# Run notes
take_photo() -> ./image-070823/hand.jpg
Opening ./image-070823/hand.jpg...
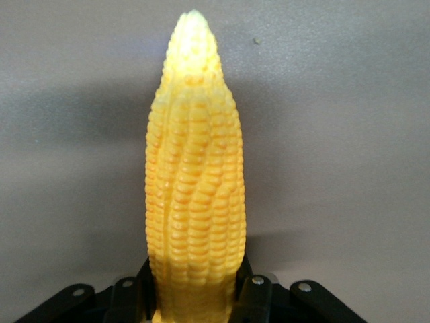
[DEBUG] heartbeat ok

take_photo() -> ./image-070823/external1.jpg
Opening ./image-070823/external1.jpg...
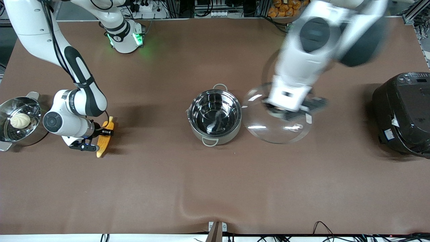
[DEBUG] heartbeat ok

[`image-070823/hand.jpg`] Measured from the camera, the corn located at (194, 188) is 10 cm away.
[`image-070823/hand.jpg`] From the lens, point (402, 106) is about 13 cm away.
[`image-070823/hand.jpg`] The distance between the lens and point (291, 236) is 15 cm.
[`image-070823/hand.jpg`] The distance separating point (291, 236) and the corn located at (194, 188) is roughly 8 cm.
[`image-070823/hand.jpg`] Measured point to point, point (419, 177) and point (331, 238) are 6 cm apart.
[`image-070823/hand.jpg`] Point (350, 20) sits 12 cm from the camera.
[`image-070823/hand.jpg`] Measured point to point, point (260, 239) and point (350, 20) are 12 cm apart.
